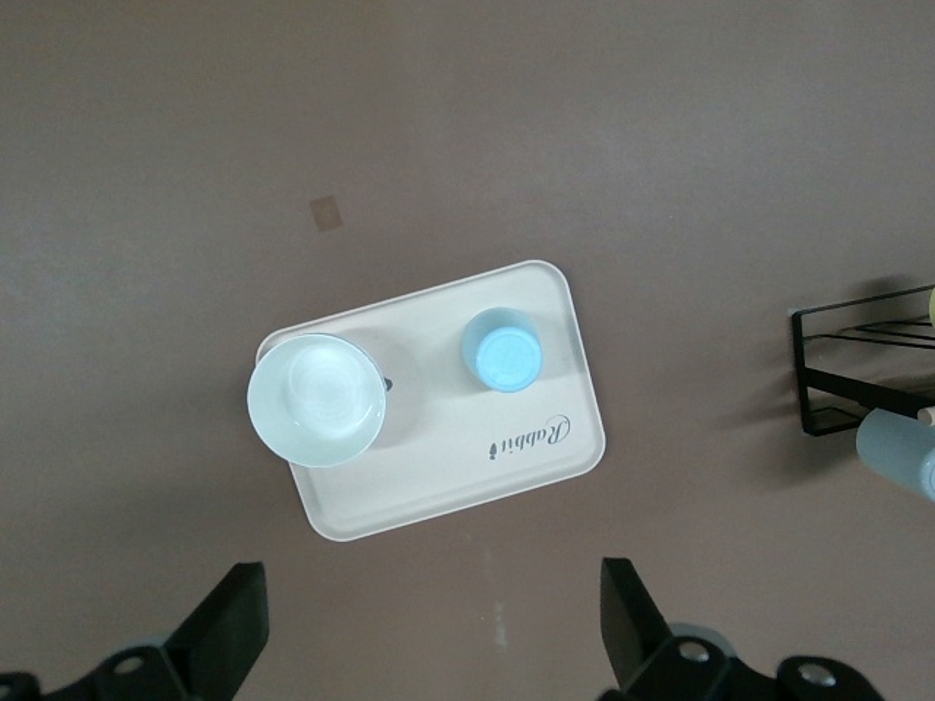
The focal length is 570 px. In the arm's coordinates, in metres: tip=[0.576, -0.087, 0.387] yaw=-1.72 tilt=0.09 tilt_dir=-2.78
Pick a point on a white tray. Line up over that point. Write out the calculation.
White tray: at (430, 466)
Going straight down, the gripper lands at: (442, 352)
Offset right in the picture ≈ -0.016 m
Offset up in the picture ≈ -0.115 m
Picture right, in the arm's axes = (cos(yaw), sin(yaw)) = (cos(-1.72), sin(-1.72)) = (-0.149, -0.989)
Picture up, in the arm's axes = (-sin(yaw), cos(yaw)) = (0.989, -0.149)
Move = offset right × picture right + offset up × picture up = -0.016 × (-0.149, -0.989) + (-0.115) × (0.989, -0.149) = (-0.111, 0.033) m
Goal = tip + move = (0.576, -0.087) + (-0.111, 0.033) = (0.465, -0.054) m
Length of the move = √((-0.111)² + 0.033²) = 0.116 m
Already lined up (within 0.02 m)? 0.116 ≥ 0.02, so no
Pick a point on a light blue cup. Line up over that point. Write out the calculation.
Light blue cup: at (501, 351)
Going straight down, the gripper lands at: (442, 352)
Offset right in the picture ≈ 0.048 m
Offset up in the picture ≈ 0.014 m
Picture right, in the arm's axes = (cos(yaw), sin(yaw)) = (cos(-1.72), sin(-1.72)) = (-0.149, -0.989)
Picture up, in the arm's axes = (-sin(yaw), cos(yaw)) = (0.989, -0.149)
Move = offset right × picture right + offset up × picture up = 0.048 × (-0.149, -0.989) + 0.014 × (0.989, -0.149) = (0.007, -0.050) m
Goal = tip + move = (0.576, -0.087) + (0.007, -0.050) = (0.583, -0.137) m
Length of the move = √(0.007² + (-0.050)²) = 0.050 m
Already lined up (within 0.02 m)? 0.050 ≥ 0.02, so no
